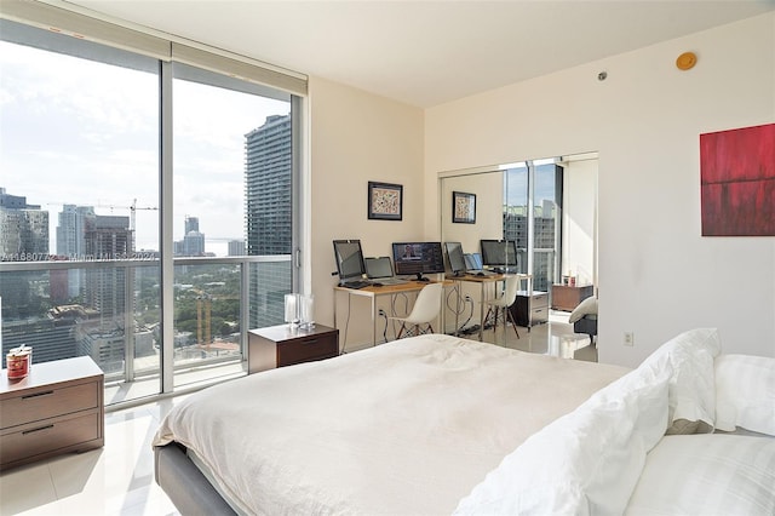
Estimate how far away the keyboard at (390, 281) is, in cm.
441.0
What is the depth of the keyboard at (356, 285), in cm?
414.5
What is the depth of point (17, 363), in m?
2.314
